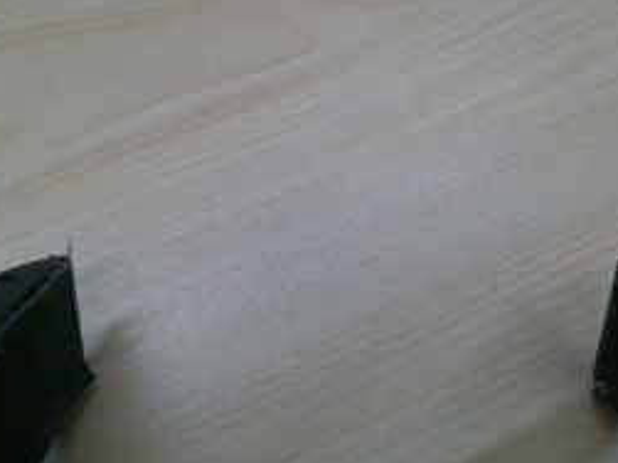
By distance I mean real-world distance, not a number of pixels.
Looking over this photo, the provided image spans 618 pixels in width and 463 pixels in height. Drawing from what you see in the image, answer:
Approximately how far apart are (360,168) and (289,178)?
0.64 inches

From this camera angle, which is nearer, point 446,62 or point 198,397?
point 198,397

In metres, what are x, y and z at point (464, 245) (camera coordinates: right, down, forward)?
(0.033, 0.003, 0.114)

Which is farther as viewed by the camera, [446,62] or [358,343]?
[446,62]

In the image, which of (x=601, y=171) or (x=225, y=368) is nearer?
(x=225, y=368)

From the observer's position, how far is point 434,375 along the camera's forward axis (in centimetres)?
10.3

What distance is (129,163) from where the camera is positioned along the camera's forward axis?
123mm

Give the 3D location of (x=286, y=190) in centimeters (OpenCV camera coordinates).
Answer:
(-0.5, -0.9, 12.0)

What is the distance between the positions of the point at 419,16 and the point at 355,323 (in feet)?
0.288

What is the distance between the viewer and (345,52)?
139mm

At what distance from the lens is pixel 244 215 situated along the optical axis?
117 mm

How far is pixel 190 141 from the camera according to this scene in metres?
0.126

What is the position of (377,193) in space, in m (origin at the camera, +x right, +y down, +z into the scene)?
(0.015, -0.008, 0.120)

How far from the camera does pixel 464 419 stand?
0.099 m

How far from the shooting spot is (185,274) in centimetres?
11.1

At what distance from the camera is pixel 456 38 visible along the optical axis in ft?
0.466

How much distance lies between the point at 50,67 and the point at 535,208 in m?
0.122

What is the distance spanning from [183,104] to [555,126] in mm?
89

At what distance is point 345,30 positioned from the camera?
143 mm

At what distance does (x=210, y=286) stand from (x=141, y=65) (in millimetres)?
64

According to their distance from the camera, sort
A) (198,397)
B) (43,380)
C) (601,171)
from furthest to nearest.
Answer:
(601,171) → (198,397) → (43,380)

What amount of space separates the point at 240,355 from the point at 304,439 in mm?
20

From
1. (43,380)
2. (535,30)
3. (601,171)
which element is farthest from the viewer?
(535,30)
